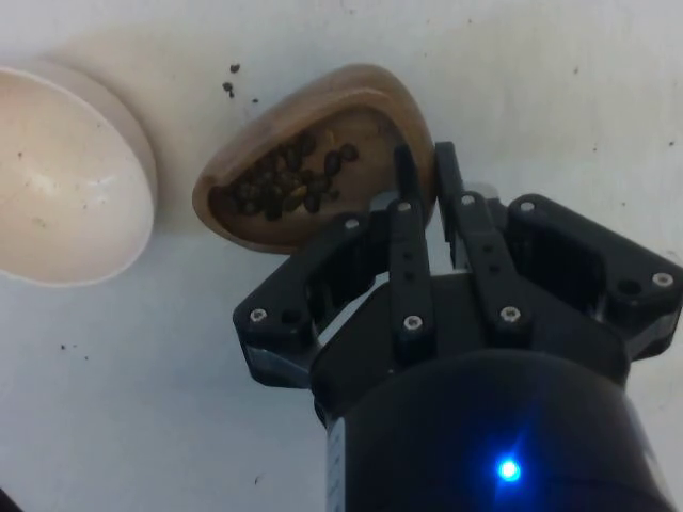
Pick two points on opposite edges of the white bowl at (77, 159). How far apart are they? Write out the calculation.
Real size ≈ 10.6 cm
Edge pixels: (77, 73), (77, 284)
Size in pixels = 284 - 73 = 211 px
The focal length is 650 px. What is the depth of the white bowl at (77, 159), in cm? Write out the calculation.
Depth = focal length × real size / size in pixels = 650 × 10.6 / 211 = 32.7 cm
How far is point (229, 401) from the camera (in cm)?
47.5
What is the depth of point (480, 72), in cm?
31.4
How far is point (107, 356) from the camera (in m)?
0.45
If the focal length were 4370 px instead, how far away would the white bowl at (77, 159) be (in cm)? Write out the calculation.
Depth = focal length × real size / size in pixels = 4370 × 10.6 / 211 = 219.5 cm
